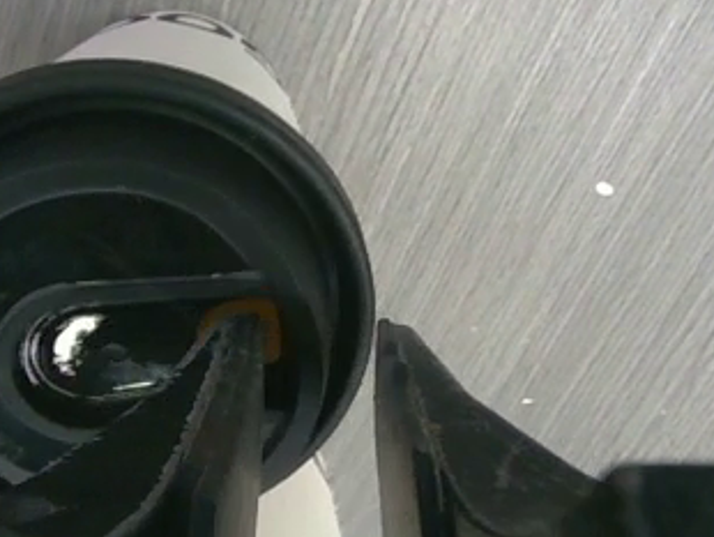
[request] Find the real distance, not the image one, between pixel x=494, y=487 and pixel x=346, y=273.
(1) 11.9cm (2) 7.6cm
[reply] 2
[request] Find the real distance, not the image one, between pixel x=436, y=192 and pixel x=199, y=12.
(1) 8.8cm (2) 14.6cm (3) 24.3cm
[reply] 1
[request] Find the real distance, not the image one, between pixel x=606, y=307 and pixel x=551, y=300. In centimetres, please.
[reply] 1.9cm
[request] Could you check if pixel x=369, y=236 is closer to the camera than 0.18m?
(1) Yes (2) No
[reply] 2
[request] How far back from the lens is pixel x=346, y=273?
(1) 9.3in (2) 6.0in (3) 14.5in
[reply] 2
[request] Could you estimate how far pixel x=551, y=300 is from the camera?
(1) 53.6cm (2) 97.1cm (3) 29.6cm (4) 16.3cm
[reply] 3
